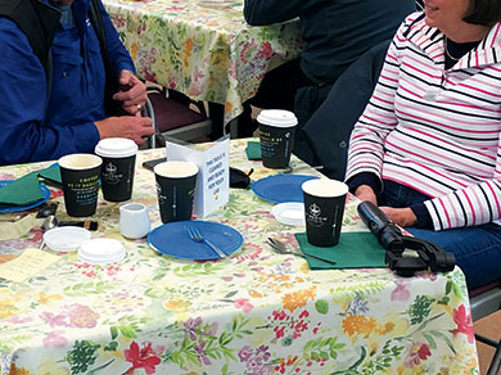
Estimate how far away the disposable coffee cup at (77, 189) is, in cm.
181.0
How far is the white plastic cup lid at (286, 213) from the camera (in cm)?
186.0
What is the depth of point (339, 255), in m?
1.716
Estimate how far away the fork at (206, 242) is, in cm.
172.9
